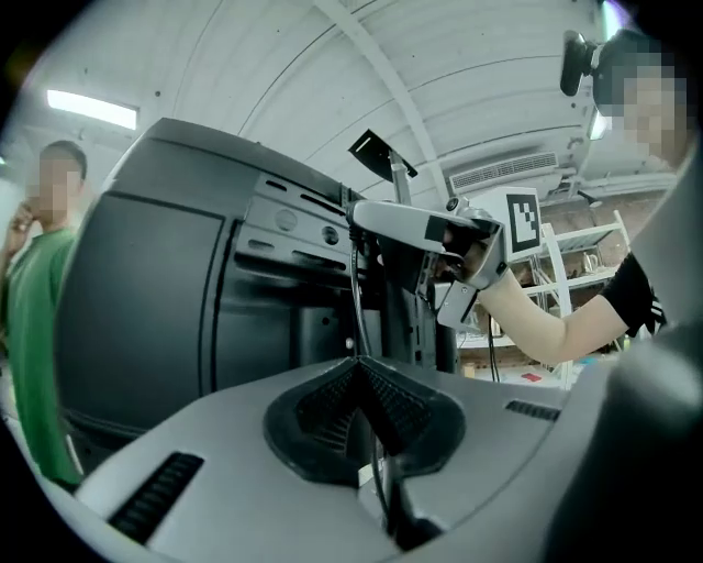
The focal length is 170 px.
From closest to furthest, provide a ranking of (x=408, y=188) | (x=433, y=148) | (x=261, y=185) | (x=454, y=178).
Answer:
(x=261, y=185)
(x=408, y=188)
(x=433, y=148)
(x=454, y=178)

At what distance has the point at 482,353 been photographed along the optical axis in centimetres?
167.5

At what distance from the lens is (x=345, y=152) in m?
1.480

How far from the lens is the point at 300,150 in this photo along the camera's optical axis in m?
1.444

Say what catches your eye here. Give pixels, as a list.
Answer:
- thin black cable (355, 296)

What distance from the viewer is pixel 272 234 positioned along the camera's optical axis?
181 mm

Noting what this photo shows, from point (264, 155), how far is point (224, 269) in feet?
0.964

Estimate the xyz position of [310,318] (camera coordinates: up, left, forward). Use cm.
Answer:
(-6.3, 6.6, 24.6)

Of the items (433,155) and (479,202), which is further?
(479,202)

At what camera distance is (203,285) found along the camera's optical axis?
184mm

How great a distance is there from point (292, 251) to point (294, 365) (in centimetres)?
16.9

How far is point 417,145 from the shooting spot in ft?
4.407

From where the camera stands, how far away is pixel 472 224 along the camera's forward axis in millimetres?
111

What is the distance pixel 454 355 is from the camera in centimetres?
33.9

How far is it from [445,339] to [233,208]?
1.681 feet

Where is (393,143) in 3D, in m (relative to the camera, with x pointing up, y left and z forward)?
(1.316, -0.397, 1.350)

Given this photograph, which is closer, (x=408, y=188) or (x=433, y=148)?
(x=408, y=188)

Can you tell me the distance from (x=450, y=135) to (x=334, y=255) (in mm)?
1915
